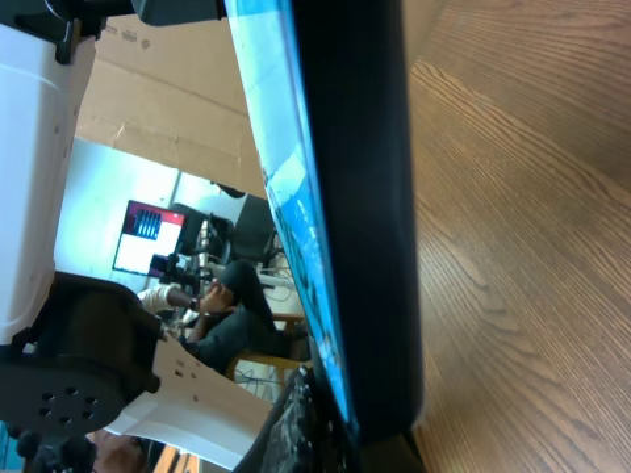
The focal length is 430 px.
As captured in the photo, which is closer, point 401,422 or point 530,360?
point 401,422

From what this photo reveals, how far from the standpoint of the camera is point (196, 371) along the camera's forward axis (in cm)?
35.5

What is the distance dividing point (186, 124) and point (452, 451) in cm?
66.1

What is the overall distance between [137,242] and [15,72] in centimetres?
297.9

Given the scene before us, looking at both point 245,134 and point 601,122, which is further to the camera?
point 245,134

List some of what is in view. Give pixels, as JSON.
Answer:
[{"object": "phone", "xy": [354, 197]}]

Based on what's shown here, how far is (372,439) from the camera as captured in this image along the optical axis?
2.43 inches

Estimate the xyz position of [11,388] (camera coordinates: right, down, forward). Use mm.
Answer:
(-182, 91, 267)

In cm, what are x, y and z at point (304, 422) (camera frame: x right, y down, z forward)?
(-0.2, 3.0, 6.8)

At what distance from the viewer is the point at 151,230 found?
298.1 centimetres

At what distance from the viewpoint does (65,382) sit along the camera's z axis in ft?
0.892

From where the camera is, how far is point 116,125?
0.759 m

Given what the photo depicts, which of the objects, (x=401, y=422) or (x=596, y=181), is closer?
(x=401, y=422)

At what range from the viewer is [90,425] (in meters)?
0.293

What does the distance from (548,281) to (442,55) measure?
45.2 centimetres

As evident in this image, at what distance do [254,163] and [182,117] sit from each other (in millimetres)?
149

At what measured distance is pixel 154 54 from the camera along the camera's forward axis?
2.362ft

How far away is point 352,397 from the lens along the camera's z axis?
2.41 inches
